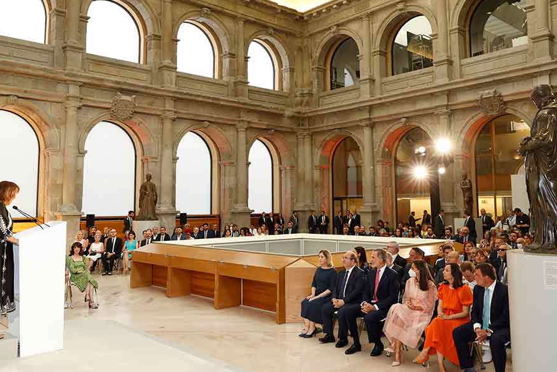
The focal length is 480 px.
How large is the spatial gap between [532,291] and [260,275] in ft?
14.8

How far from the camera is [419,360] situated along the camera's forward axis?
525 centimetres

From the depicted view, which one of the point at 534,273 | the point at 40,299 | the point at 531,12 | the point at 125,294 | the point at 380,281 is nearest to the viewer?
the point at 534,273

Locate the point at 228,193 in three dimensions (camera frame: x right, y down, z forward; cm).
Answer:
(-202, 29, 1960)

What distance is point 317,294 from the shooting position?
680 cm

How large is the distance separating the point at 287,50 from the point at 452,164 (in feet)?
30.6

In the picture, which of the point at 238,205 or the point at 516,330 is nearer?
the point at 516,330

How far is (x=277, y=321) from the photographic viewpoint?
7.39m

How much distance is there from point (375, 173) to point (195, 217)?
7430mm

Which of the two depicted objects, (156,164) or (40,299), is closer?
(40,299)

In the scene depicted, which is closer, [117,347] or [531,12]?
[117,347]

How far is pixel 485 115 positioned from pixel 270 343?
498 inches

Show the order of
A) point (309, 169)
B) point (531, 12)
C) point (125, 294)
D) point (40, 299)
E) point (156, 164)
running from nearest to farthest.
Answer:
1. point (40, 299)
2. point (125, 294)
3. point (531, 12)
4. point (156, 164)
5. point (309, 169)

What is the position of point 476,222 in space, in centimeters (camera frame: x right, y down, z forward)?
(652, 121, 1554)

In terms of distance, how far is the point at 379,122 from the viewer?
1906 cm

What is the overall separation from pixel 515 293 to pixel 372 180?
49.7ft

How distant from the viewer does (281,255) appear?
792 centimetres

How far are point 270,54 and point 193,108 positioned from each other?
5430 mm

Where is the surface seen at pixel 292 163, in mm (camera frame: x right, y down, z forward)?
(623, -1023, 21787)

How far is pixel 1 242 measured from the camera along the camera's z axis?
5.15 m

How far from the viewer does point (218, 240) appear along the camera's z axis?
1114 cm

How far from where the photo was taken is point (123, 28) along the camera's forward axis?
58.5 feet

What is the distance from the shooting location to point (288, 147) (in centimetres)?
2171
